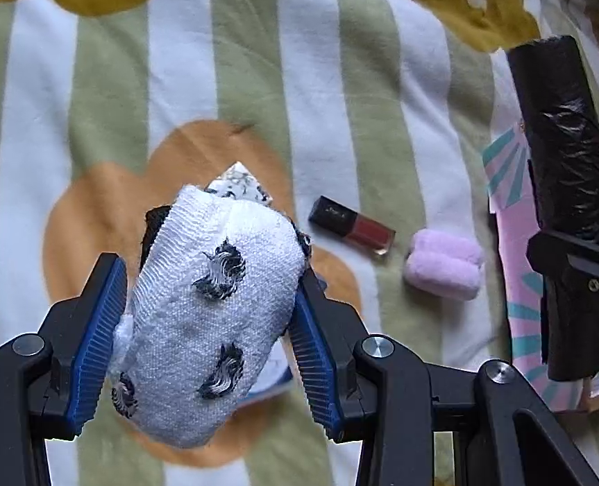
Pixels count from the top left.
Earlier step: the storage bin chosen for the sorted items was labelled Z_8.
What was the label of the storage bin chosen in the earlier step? Z_8
the red lipstick at pixel column 354, row 228 or pixel column 115, row 341 nearer to camera
Reply in plain English. Pixel column 115, row 341 is closer to the camera.
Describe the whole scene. A gripper with blue pads is over a striped fabric with large orange and yellow flower shapes, with a rolled white sock with black markings between its jaws. Nearby are a small dark-capped tube of red cosmetic, a soft pink bundle, a black roll and a pink and teal patterned item. Some other items are partly hidden under the sock.
How far does the camera sit from pixel column 98, row 139? Reply in plain English. Depth: 330 millimeters.
From the camera, how far is pixel column 429, row 168? Reply in plain English. About 451 millimeters from the camera.
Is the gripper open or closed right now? The gripper is partly open, with its jaws on either side of a white sock.
Report the depth difference of pixel column 314, row 236 with respect to pixel column 59, row 292. Reply in plain English. 100 millimeters farther.
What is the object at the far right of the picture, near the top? It is a black roll that looks like rolled-up plastic bags.
